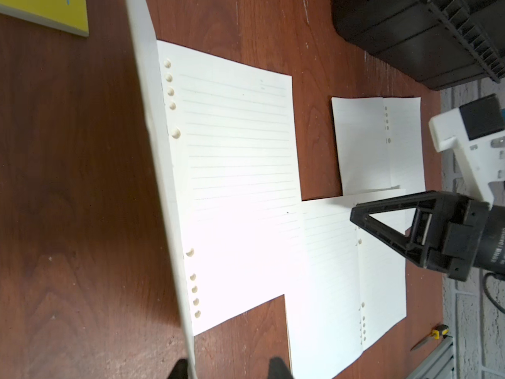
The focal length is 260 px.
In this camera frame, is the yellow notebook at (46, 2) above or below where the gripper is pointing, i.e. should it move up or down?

up

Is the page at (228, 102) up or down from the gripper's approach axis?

up

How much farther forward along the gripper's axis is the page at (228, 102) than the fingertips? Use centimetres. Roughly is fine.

19

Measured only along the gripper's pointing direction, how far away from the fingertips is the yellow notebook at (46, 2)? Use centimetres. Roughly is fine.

13

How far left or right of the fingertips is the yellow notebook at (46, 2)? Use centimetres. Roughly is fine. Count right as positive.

-11

